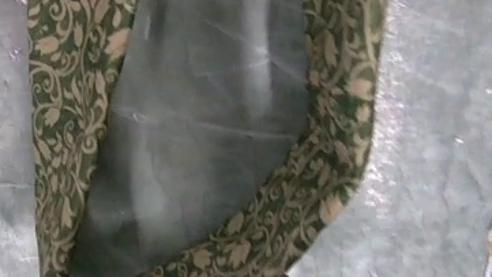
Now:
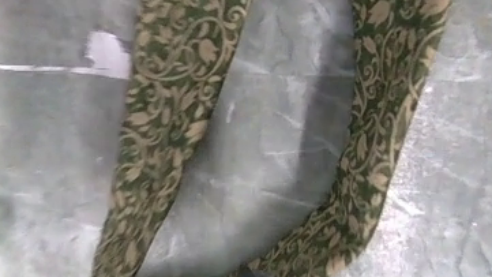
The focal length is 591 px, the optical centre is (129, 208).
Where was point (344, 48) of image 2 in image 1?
out of view
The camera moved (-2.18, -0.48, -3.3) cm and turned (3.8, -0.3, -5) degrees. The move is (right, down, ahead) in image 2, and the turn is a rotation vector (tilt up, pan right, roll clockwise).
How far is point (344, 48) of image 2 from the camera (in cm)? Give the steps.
Same point in image 1: out of view, so can't triangulate
Estimated depth ≈ 16.7 cm
